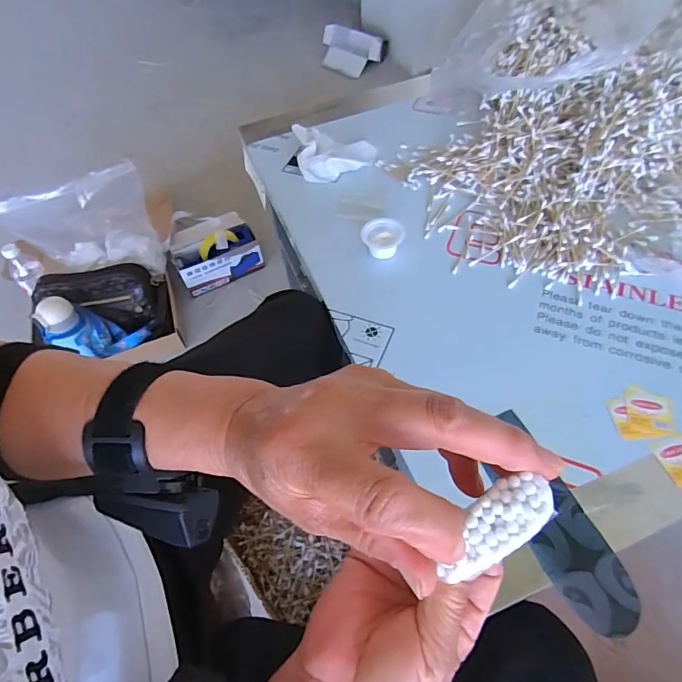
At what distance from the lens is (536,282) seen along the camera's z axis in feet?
1.798

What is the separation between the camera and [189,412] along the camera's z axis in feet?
0.758

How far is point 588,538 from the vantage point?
393 mm

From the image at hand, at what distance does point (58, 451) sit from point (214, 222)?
1041mm

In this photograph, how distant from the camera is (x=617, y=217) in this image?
0.590m

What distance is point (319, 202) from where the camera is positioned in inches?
25.98

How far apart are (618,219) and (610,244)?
0.061 m

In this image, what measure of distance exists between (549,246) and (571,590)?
38.4 centimetres

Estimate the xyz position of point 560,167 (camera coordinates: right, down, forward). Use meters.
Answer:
(0.305, -0.240, 0.629)

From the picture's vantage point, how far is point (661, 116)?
577 millimetres

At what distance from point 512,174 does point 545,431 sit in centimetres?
37.4

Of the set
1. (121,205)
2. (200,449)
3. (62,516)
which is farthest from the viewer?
(121,205)

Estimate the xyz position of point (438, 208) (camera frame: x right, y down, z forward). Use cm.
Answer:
(13.6, -18.5, 63.0)

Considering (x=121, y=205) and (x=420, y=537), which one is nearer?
(x=420, y=537)

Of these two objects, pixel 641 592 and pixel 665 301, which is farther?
pixel 641 592

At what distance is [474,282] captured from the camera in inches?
21.99

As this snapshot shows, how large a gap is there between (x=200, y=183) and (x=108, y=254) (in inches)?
20.32

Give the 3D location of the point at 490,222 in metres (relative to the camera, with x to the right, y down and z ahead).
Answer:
(0.198, -0.156, 0.599)

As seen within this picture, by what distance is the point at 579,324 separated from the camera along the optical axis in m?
0.514

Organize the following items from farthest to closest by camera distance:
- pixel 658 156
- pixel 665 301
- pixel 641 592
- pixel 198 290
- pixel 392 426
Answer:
1. pixel 198 290
2. pixel 641 592
3. pixel 658 156
4. pixel 665 301
5. pixel 392 426

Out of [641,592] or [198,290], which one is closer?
[641,592]

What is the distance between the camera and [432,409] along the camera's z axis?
167 millimetres

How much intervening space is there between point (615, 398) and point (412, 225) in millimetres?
319
